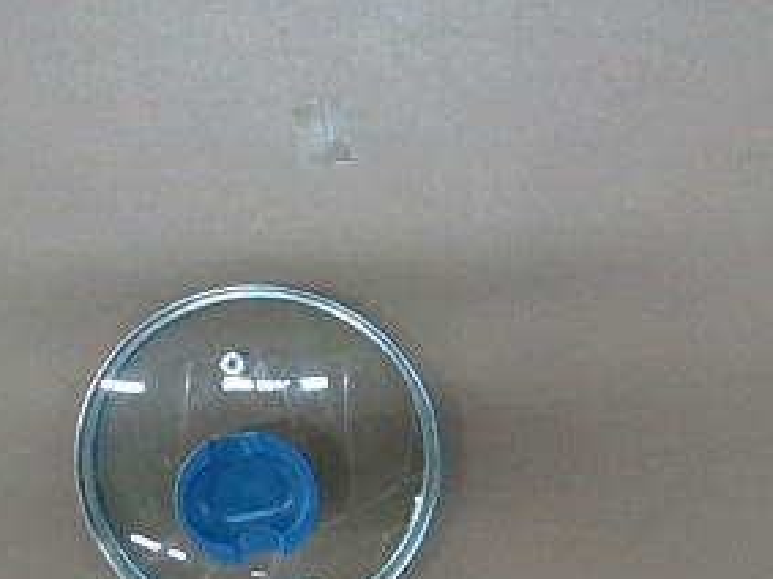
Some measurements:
Hey, how wide's the blue knob seen at (247, 487) in millimeters? Number only.
61

